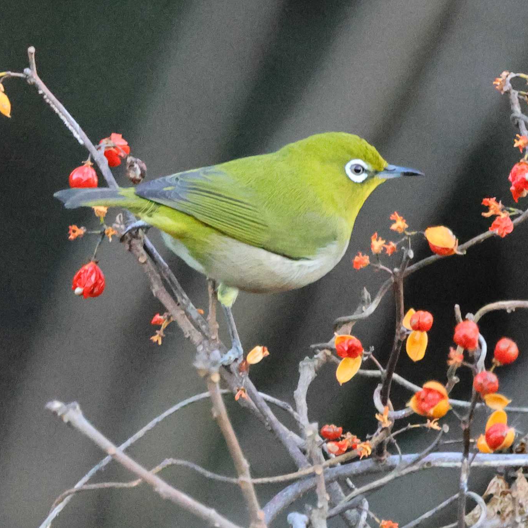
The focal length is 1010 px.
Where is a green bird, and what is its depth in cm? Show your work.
Location: (260, 211)
Opposite edges: (67, 205), (418, 173)
Span in the image = √((418 − 67)² + (205 − 173)²) = 352 px
Physical span ≈ 11.9 cm
Distance = focal length × physical span / span in the image = 1010 × 11.9 / 352 = 34.1 cm
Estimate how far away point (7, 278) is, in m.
0.402
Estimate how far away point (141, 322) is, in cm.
41.1
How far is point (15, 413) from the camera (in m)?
0.407
